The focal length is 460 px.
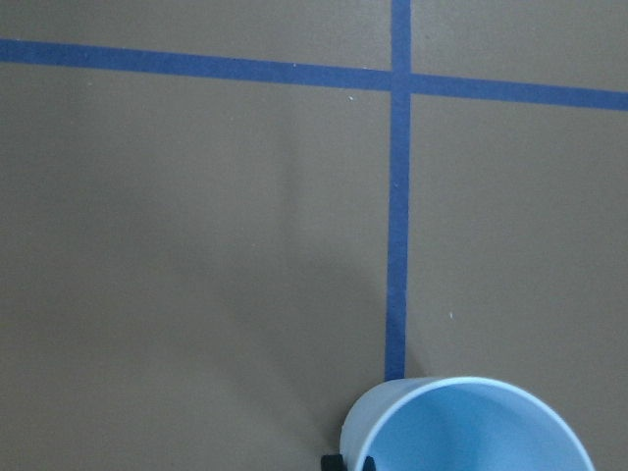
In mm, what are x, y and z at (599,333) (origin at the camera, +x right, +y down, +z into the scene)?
(146, 49, 233)

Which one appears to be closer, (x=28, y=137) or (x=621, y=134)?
(x=28, y=137)

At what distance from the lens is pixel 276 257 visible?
21.0 centimetres

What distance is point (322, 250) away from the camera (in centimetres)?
21.3

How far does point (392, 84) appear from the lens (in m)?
0.220

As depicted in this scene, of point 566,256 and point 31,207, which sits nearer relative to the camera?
point 31,207

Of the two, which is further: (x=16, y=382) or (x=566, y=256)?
(x=566, y=256)

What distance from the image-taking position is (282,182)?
0.211m

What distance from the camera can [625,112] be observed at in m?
0.238

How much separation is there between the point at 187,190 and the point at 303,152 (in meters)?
0.056

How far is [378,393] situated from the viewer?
0.200 m

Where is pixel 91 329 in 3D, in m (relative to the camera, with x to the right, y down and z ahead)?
(-0.096, 0.040, 0.197)

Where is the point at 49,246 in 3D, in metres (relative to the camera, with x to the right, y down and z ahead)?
(-0.114, 0.004, 0.195)

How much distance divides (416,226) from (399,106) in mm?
58

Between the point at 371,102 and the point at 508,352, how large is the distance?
0.459 feet

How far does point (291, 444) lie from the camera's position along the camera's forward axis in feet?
0.683

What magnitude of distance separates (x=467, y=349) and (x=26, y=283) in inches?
7.98

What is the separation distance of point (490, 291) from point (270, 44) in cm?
15.9

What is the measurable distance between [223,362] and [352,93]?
0.455 ft

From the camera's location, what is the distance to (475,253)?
0.735 feet

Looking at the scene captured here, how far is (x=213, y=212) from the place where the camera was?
206 millimetres
